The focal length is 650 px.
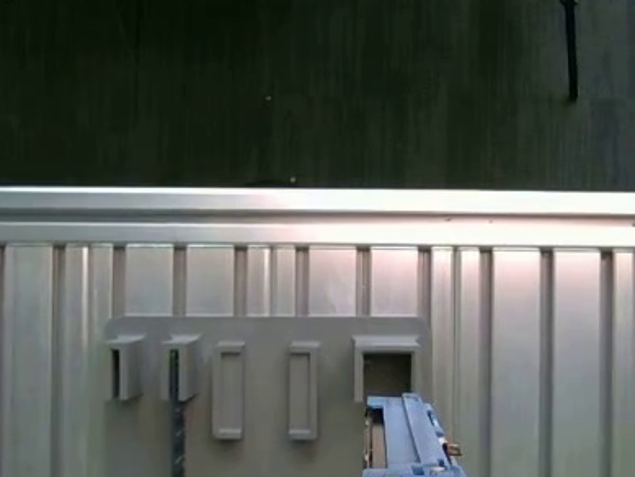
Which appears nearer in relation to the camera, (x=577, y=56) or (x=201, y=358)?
(x=201, y=358)

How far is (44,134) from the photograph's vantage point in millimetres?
1296

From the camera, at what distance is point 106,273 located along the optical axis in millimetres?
430

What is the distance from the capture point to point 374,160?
4.059ft

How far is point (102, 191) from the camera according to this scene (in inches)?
17.06

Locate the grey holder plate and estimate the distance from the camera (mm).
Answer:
(263, 438), 406 mm

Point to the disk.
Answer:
(412, 468)

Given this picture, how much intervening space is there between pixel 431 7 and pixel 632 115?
0.44 m

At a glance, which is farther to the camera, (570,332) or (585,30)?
(585,30)

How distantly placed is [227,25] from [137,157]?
0.31 m

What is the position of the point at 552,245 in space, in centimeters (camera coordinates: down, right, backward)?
(0.5, 15.4, -41.0)

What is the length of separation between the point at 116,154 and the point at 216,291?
3.057 ft

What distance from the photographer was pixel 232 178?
1256 mm

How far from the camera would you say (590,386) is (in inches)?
15.79

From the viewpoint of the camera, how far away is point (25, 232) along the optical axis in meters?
0.44

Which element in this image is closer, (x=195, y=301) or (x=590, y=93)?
(x=195, y=301)

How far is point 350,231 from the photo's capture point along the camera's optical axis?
1.381ft

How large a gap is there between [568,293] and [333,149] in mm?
872

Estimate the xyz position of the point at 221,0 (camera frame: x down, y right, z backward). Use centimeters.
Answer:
(-45.4, -18.2, -128.2)
